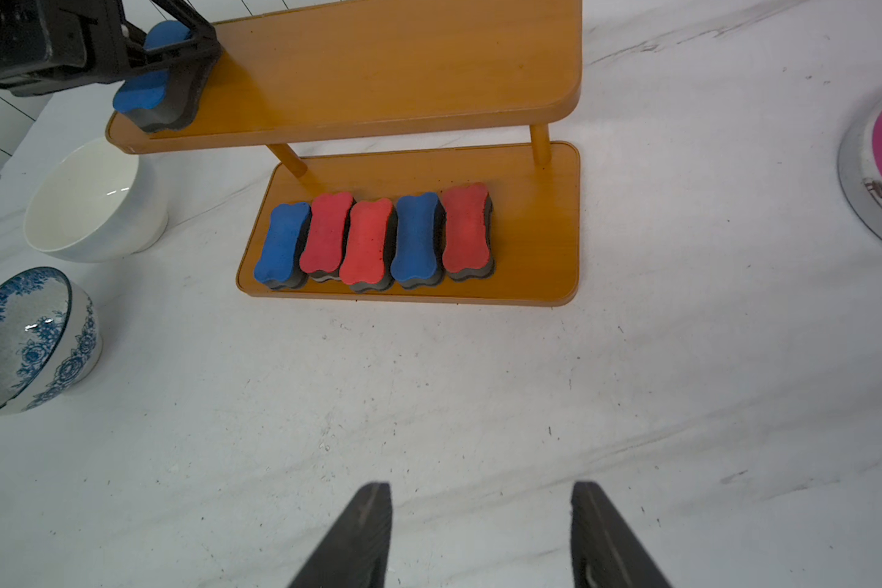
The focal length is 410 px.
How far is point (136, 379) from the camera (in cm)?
35.7
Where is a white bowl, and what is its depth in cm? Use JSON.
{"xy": [27, 345], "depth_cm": 36.9}
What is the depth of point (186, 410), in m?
0.334
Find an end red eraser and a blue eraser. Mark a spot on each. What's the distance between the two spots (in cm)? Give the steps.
End red eraser: at (321, 259), depth ~ 33.2 cm
Blue eraser: at (276, 271), depth ~ 33.6 cm
Gap in the image plane ~ 3.9 cm
Depth gap = 33.6 - 33.2 = 0.4 cm
Straight-line distance = sqrt(gap in the image plane**2 + depth gap**2) = sqrt(3.9**2 + 0.4**2) = 3.9 cm
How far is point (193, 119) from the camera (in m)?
0.249
